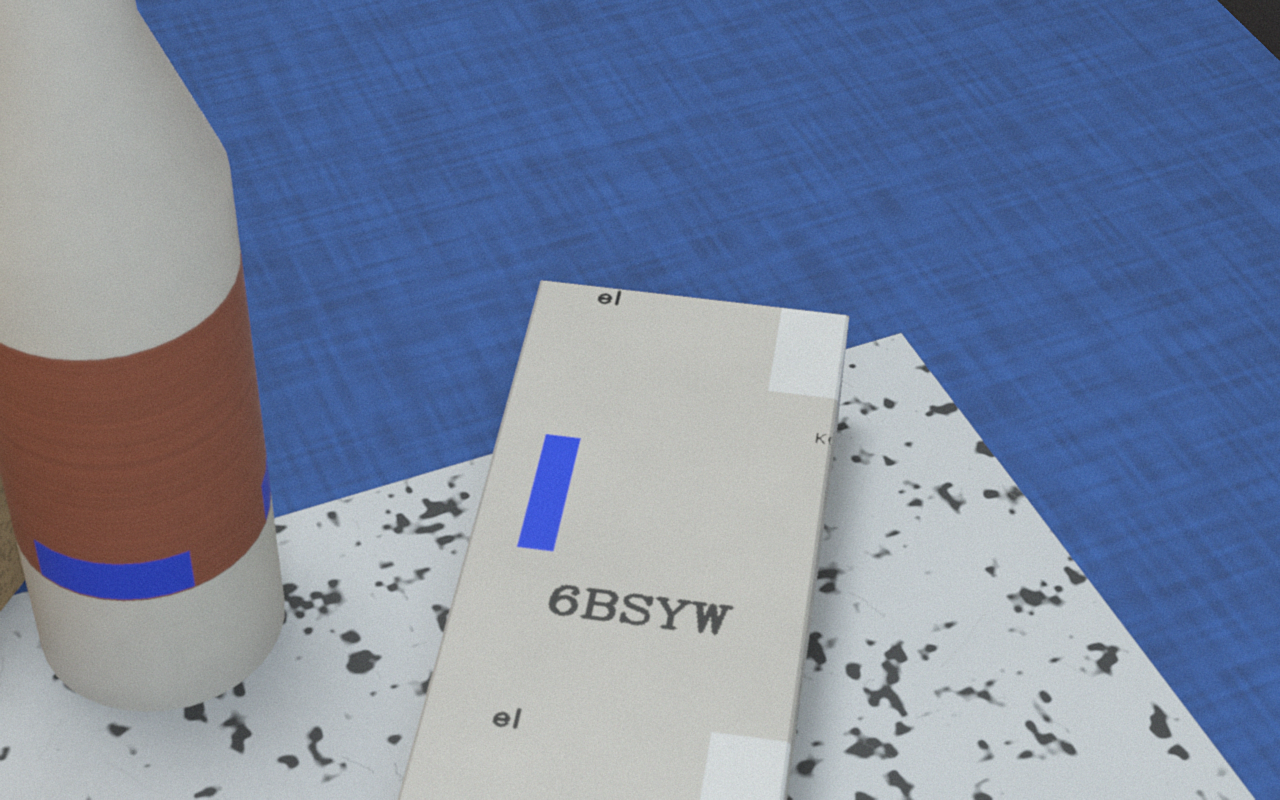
* **closer to viewer the point at (704, 219) vs the point at (196, 303):** The point at (196, 303)
* **closer to viewer the point at (735, 296) vs the point at (238, 608):** The point at (238, 608)
* **closer to viewer the point at (137, 322) vs the point at (605, 355):** The point at (137, 322)
* **the point at (630, 541) z-depth:** 57.5 centimeters
